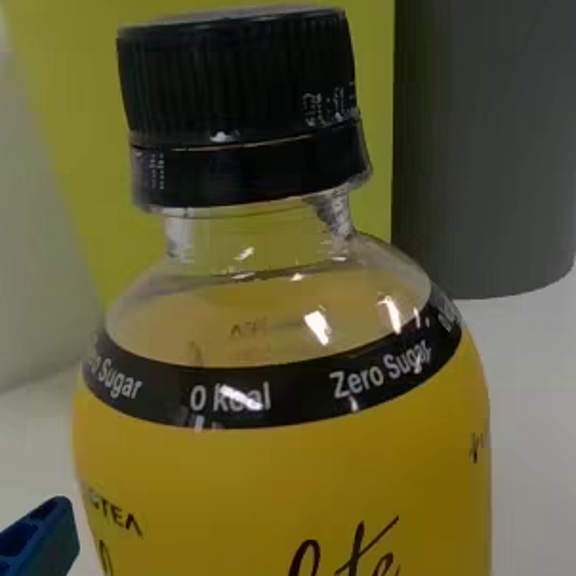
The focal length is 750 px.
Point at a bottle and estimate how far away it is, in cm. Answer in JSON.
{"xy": [285, 472], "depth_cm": 8.8}
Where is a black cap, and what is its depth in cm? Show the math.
Pixel: (227, 107)
Opposite edges: (128, 120), (353, 90)
Size in the image = √((353 - 128)² + (120 - 90)²) = 227 px
Real size ≈ 2.8 cm
Depth = focal length × real size / size in the image = 750 × 2.8 / 227 = 9.3 cm
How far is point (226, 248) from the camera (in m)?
0.09
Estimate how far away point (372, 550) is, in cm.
9.3
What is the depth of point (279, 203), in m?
0.09
